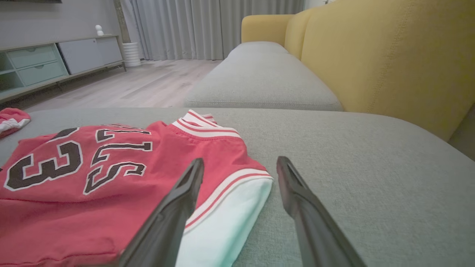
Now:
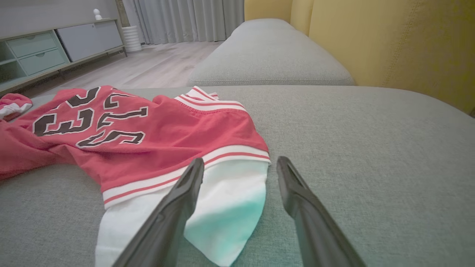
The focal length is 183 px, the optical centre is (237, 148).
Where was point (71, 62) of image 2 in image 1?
[70, 75]
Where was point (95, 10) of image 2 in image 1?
[97, 26]
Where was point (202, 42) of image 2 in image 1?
[200, 60]
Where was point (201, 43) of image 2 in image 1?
[199, 61]
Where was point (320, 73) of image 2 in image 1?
[309, 97]
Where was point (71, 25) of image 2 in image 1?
[73, 39]
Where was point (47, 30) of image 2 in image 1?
[49, 43]
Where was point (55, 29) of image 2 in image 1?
[57, 42]
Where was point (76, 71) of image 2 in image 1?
[74, 83]
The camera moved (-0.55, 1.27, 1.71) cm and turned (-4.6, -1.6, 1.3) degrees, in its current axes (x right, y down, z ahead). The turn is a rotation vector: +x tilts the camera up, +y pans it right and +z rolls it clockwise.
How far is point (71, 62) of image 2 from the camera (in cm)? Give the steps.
Match in image 1: (70, 75)
Lens distortion: too large to triangulate
Depth by eye ≈ 189.1 cm
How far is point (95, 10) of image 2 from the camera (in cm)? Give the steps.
Match in image 1: (97, 26)
Lens distortion: too large to triangulate
Depth by eye ≈ 234.0 cm
